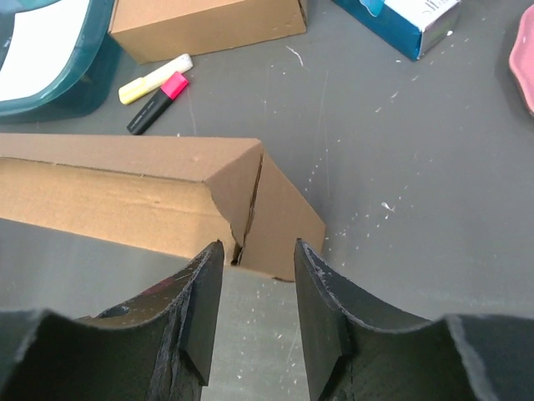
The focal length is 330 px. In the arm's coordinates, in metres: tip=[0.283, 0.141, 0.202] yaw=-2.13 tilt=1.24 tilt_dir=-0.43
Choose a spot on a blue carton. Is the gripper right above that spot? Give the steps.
Blue carton: at (412, 25)
Where the gripper would land: (327, 286)
Offset right in the image ≈ 0.106 m
Offset up in the image ≈ 0.240 m
Image right, in the arm's axes = (cos(yaw), sin(yaw)) = (cos(-2.13), sin(-2.13)) = (-0.531, -0.848)
Image up, in the arm's axes = (-sin(yaw), cos(yaw)) = (0.848, -0.531)
Move = offset right × image right + offset up × image up = 0.106 × (-0.531, -0.848) + 0.240 × (0.848, -0.531) = (0.147, -0.217) m
New position = tip + move = (0.283, 0.141) + (0.147, -0.217) = (0.430, -0.076) m
Length of the move = √(0.147² + (-0.217)²) = 0.262 m
Lined up (within 0.02 m)? 0.262 ≥ 0.02, so no
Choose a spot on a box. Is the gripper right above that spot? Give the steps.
Box: at (160, 29)
Where the gripper would land: (327, 286)
Offset right in the image ≈ -0.186 m
Offset up in the image ≈ 0.321 m
Image right, in the arm's axes = (cos(yaw), sin(yaw)) = (cos(-2.13), sin(-2.13)) = (-0.531, -0.848)
Image up, in the arm's axes = (-sin(yaw), cos(yaw)) = (0.848, -0.531)
Move = offset right × image right + offset up × image up = -0.186 × (-0.531, -0.848) + 0.321 × (0.848, -0.531) = (0.371, -0.013) m
New position = tip + move = (0.283, 0.141) + (0.371, -0.013) = (0.654, 0.128) m
Length of the move = √(0.371² + (-0.013)²) = 0.371 m
Lined up (within 0.02 m)? 0.371 ≥ 0.02, so no
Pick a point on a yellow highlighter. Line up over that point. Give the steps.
Yellow highlighter: at (143, 85)
Where the gripper would land: (327, 286)
Offset right in the image ≈ -0.235 m
Offset up in the image ≈ 0.276 m
Image right, in the arm's axes = (cos(yaw), sin(yaw)) = (cos(-2.13), sin(-2.13)) = (-0.531, -0.848)
Image up, in the arm's axes = (-sin(yaw), cos(yaw)) = (0.848, -0.531)
Move = offset right × image right + offset up × image up = -0.235 × (-0.531, -0.848) + 0.276 × (0.848, -0.531) = (0.359, 0.053) m
New position = tip + move = (0.283, 0.141) + (0.359, 0.053) = (0.642, 0.194) m
Length of the move = √(0.359² + 0.053²) = 0.363 m
Lined up before the move (within 0.02 m)? 0.363 ≥ 0.02, so no
